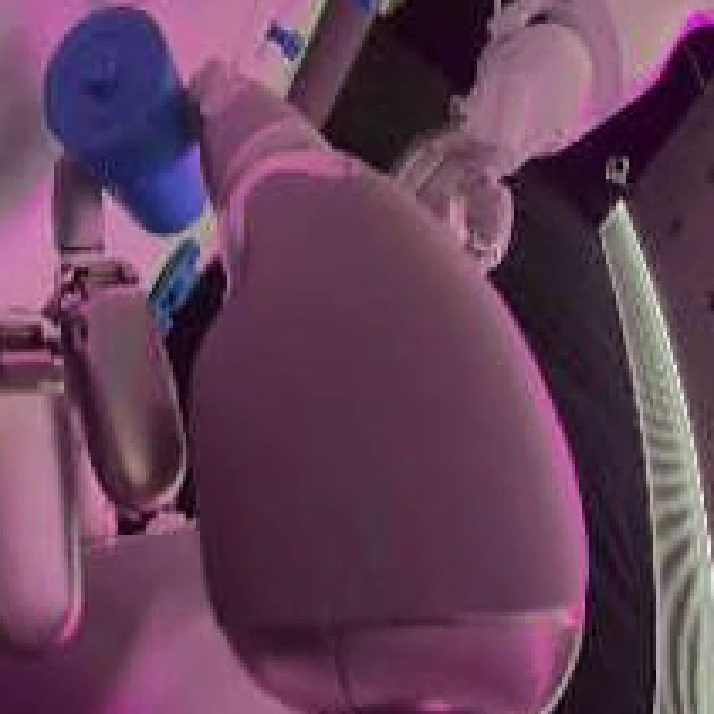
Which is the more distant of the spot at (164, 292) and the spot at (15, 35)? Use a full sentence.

As for the spot at (164, 292) and the spot at (15, 35), the farther away is the spot at (164, 292).

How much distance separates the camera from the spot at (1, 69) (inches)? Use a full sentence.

The camera is separated from the spot at (1, 69) by 3.1 inches.

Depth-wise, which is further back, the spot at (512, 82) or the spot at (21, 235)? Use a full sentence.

Between the spot at (512, 82) and the spot at (21, 235), the one lying at greater depth is the spot at (512, 82).

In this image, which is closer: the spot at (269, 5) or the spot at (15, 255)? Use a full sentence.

Out of the spot at (269, 5) and the spot at (15, 255), closest to the camera is the spot at (15, 255).

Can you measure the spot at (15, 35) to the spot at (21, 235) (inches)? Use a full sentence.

Taking depth into account, the spot at (15, 35) and the spot at (21, 235) are 2.7 inches apart.

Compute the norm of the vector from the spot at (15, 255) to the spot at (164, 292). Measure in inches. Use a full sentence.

The 3D distance between the spot at (15, 255) and the spot at (164, 292) comes to 8.0 inches.

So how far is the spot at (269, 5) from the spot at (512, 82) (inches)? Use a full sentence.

The spot at (269, 5) and the spot at (512, 82) sit about 9.0 inches from each other.

